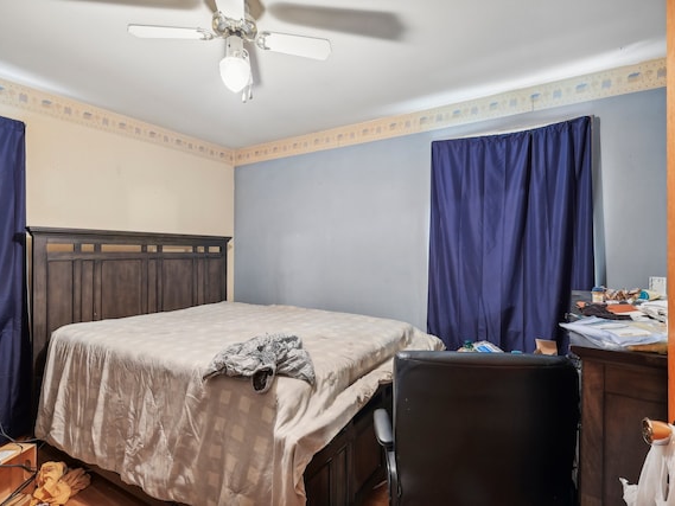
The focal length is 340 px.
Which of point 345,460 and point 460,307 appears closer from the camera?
point 345,460

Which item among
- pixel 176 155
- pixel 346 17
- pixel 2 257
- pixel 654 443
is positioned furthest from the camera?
pixel 176 155

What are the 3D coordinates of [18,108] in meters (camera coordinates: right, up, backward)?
(-2.39, 1.08, -2.53)

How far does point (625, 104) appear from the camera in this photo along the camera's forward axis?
2.33 metres

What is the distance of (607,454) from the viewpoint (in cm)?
91

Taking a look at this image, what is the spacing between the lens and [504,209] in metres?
2.68

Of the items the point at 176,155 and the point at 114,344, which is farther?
the point at 176,155

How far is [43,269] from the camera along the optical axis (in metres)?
2.50

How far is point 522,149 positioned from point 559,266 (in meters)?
0.91

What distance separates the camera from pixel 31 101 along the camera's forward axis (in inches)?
102

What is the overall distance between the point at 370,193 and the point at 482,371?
8.14ft

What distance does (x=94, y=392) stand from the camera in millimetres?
2088

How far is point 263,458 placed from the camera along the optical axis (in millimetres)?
1445

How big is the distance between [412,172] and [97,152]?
280cm

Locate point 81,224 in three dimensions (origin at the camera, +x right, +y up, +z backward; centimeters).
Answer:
(-217, 24, -288)

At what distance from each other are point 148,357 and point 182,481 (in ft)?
2.18

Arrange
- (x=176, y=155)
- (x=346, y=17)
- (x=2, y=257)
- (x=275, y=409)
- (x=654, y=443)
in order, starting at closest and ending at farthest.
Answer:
(x=654, y=443), (x=275, y=409), (x=346, y=17), (x=2, y=257), (x=176, y=155)

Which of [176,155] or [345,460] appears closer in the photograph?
[345,460]

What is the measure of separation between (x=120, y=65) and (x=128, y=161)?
1.12 meters

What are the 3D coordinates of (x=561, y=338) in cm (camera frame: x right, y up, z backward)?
(163, -62, -250)

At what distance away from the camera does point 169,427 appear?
1.75 meters

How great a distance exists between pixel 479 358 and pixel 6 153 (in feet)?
10.8

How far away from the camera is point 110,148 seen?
3068 millimetres
